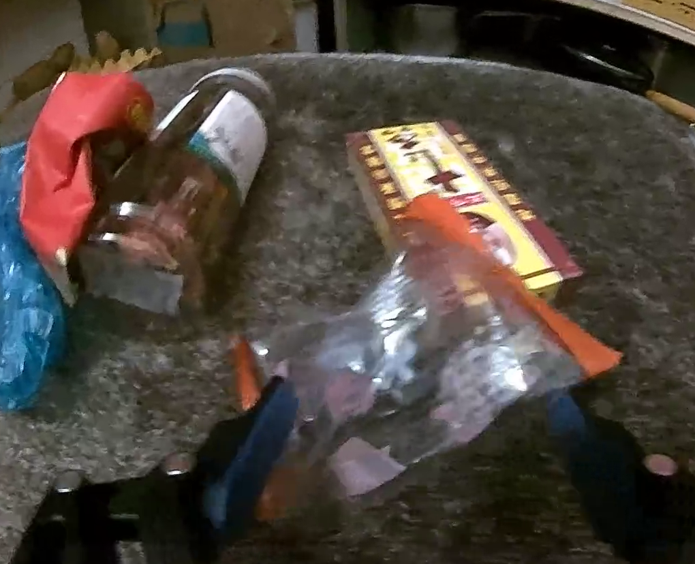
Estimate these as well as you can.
What distance is pixel (203, 133) from the camera at (mm)? Leave out the unit. Answer: 166
What distance is pixel (544, 151) from the camera at (mm)? Leave out the unit. Answer: 215
What distance is pixel (225, 206) from the camera at (mm)? Leave out the unit. Answer: 167
